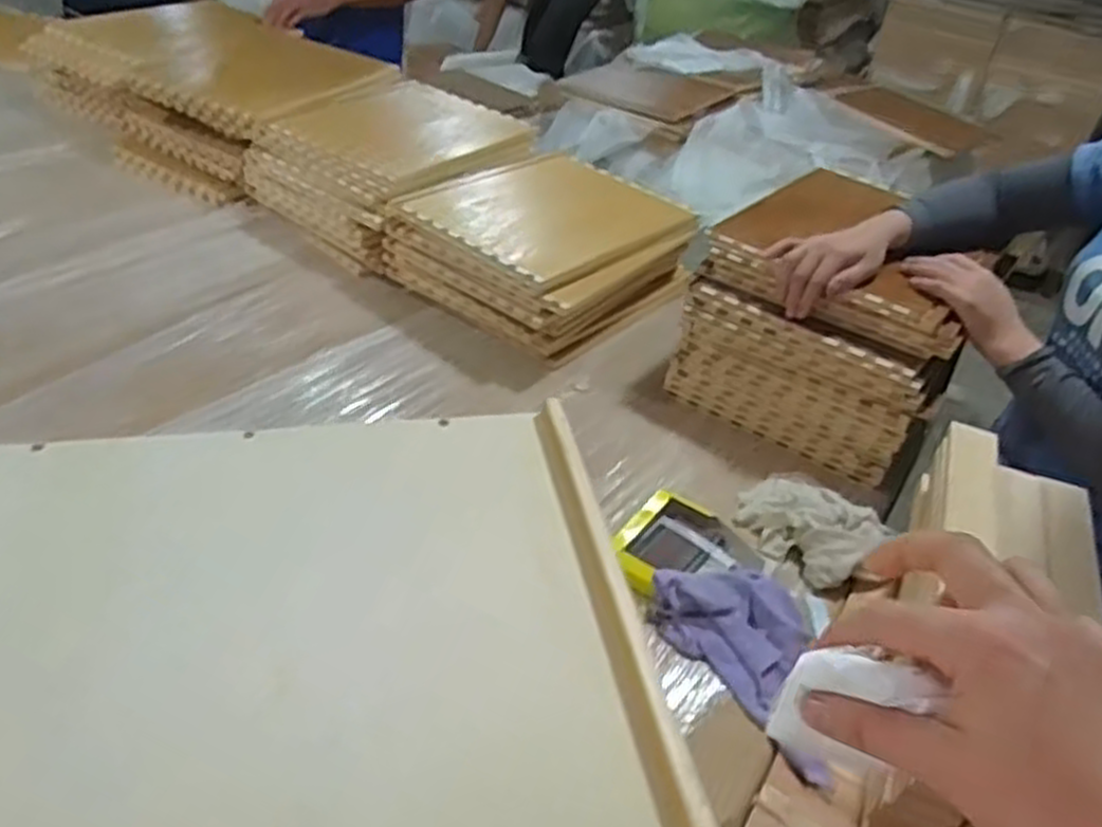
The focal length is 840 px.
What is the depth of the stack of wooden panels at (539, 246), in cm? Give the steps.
Edge pixels: (404, 198), (645, 307)
Actual span ~ 37.0 cm
Span in pixels = sqrt((645 - 404)**2 + (307 - 198)**2) = 265 px
Distance = focal length * actual span / span in pixels = 840 * 37.0 / 265 = 117.3 cm
